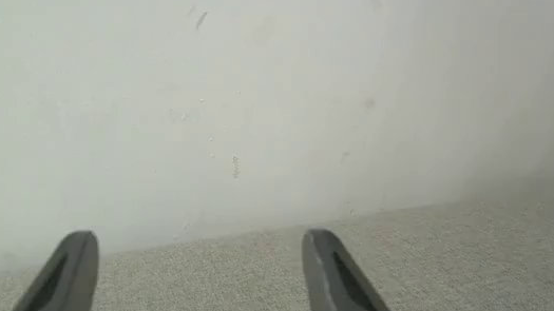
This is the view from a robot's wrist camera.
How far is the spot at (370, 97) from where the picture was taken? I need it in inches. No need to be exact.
19 inches.
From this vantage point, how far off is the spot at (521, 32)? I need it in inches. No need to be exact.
20 inches.
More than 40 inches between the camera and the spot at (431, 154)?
No.
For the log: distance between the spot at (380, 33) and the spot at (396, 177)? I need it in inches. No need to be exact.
6 inches.
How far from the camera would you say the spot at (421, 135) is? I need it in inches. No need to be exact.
21 inches.
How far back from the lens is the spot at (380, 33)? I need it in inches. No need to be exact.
18 inches.
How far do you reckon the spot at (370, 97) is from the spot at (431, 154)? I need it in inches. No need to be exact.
4 inches.
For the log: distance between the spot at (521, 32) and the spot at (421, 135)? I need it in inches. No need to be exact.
5 inches.
